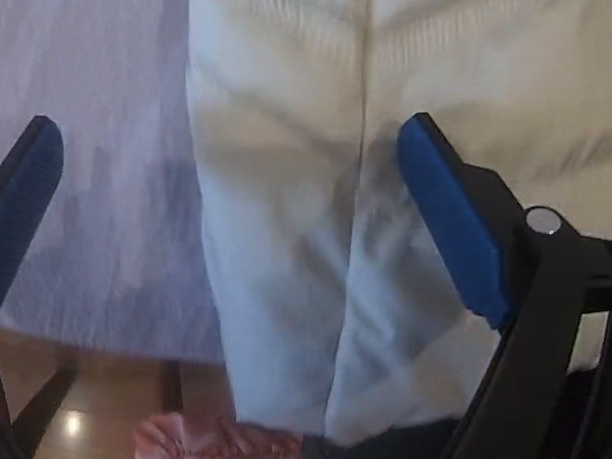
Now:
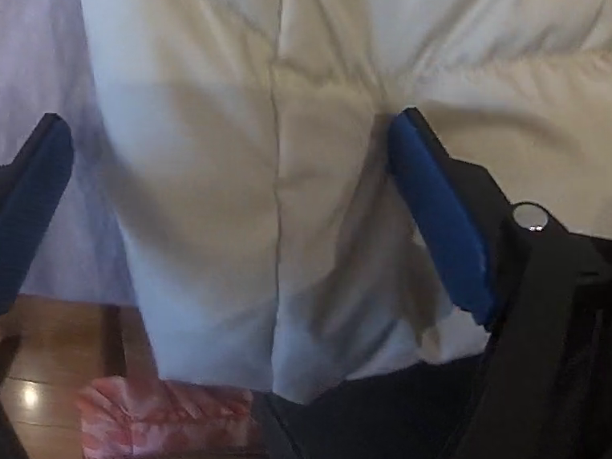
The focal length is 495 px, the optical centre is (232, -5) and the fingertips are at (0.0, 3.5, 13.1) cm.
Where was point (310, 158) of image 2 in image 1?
[374, 247]
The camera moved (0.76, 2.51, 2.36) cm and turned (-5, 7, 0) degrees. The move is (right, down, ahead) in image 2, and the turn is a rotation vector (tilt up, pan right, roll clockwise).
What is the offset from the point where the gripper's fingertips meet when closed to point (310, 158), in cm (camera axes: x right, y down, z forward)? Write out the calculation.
Match in image 1: (374, 247)
Lens distortion: too large to triangulate
Depth by eye ≈ 9.9 cm
Right of the camera ≈ 1.6 cm
Down from the camera ≈ 3.4 cm
Offset = (right, down, depth) - fingertips = (1.6, 3.4, 9.9) - (0.0, 3.5, 13.1) = (1.6, -0.1, -3.2) cm
Between the fingers? maybe
